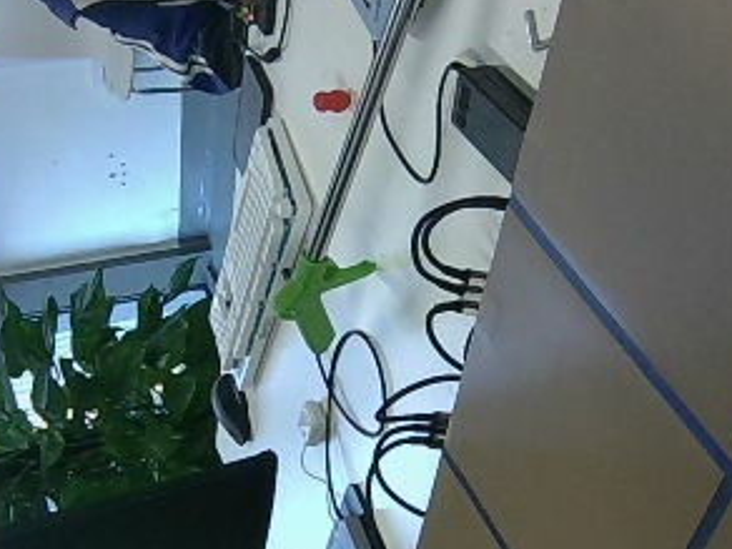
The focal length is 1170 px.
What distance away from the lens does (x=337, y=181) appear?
1.00 m

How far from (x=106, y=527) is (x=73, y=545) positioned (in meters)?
0.03

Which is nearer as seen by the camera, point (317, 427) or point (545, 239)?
point (545, 239)

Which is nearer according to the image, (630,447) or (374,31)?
(630,447)

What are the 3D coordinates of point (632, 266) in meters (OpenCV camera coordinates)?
(0.145, -0.004, 0.639)

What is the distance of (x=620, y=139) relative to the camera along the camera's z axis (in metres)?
0.63

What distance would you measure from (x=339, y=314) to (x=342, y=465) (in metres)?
0.18

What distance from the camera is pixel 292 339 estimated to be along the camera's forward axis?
140.7cm

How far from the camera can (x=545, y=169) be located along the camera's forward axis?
70.5cm

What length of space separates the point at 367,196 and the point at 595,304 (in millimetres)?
478

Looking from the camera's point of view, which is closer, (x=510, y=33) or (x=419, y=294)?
(x=510, y=33)

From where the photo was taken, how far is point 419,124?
3.287 ft

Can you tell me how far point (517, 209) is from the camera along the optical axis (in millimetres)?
739

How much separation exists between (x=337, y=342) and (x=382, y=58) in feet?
1.42

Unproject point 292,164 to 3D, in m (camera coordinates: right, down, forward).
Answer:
(-0.081, -0.120, 1.280)

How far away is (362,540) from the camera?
1.25 m

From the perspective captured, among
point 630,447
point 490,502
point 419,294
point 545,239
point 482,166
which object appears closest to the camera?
point 630,447

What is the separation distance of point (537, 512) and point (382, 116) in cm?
43.4

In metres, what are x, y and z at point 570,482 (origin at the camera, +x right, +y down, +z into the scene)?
(0.129, 0.132, 0.736)

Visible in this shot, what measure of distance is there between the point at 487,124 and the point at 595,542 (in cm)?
30.9

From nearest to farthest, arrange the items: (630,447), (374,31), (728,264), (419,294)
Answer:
(728,264)
(630,447)
(374,31)
(419,294)

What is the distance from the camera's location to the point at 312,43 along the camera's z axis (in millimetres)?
1189

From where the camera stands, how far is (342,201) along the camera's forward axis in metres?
1.02
